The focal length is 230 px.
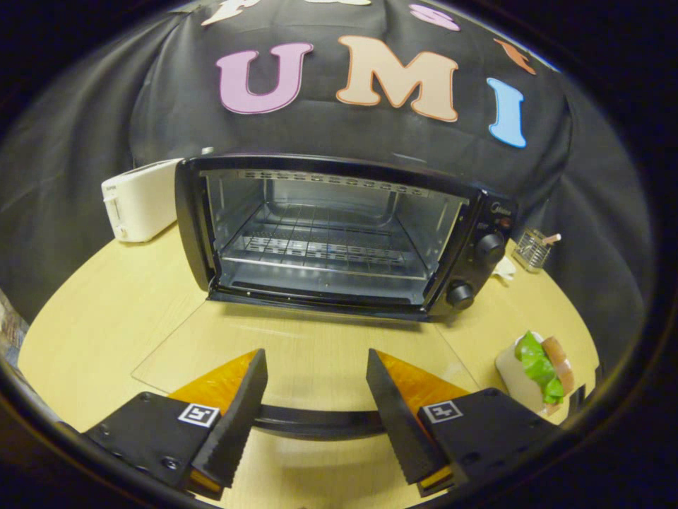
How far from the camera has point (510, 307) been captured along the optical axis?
1.080 ft

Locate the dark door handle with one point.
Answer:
(314, 423)

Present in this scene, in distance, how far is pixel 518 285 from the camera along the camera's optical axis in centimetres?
40.2

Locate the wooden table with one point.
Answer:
(102, 325)

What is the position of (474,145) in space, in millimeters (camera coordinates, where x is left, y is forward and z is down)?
(-419, 536, -381)

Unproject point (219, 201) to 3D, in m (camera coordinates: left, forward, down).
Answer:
(0.128, 0.221, -0.067)

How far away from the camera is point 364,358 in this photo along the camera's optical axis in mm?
226

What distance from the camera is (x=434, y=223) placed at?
26.2 centimetres

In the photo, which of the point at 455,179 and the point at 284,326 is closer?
the point at 455,179

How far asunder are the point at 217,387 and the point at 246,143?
0.707 meters

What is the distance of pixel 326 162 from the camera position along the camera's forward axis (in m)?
0.173

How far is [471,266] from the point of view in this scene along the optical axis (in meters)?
0.225

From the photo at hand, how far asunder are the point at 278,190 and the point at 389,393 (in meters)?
0.425

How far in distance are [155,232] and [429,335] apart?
0.554 m

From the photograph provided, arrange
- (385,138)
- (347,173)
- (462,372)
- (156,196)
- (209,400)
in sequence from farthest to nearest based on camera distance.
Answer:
(385,138) > (156,196) > (462,372) > (347,173) > (209,400)

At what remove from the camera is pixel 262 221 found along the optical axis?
0.399m

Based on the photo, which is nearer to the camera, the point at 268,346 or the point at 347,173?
the point at 347,173

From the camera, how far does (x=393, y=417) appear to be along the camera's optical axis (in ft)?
0.252

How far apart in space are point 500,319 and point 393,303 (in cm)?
21.2
